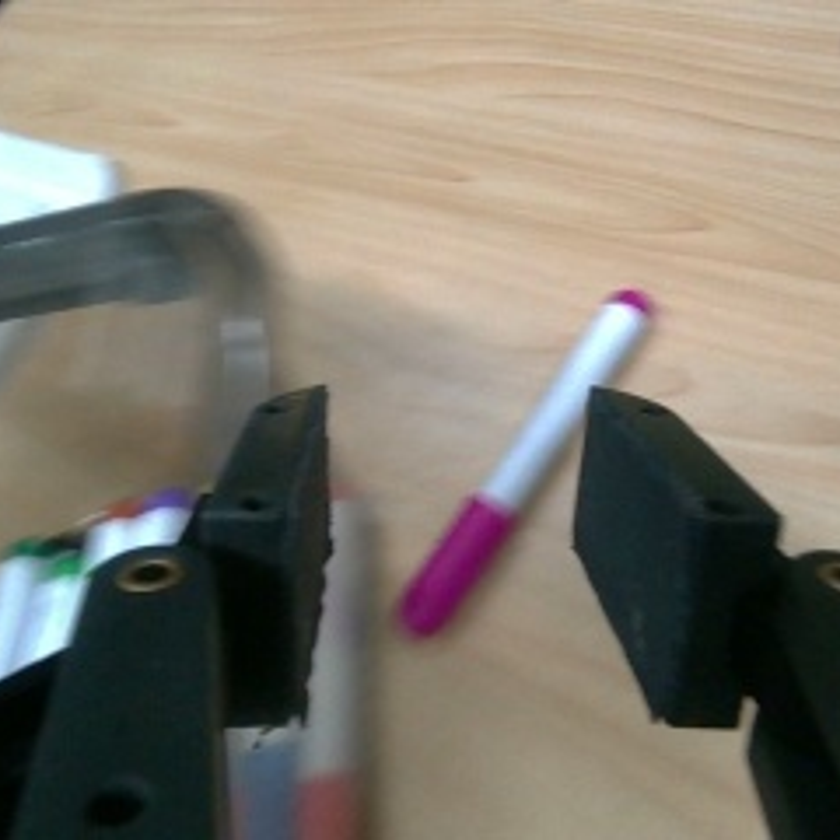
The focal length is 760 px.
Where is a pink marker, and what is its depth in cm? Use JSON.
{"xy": [481, 526], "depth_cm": 23.2}
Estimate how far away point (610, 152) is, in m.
0.301
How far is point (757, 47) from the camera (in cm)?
30.2
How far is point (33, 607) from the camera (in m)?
0.260
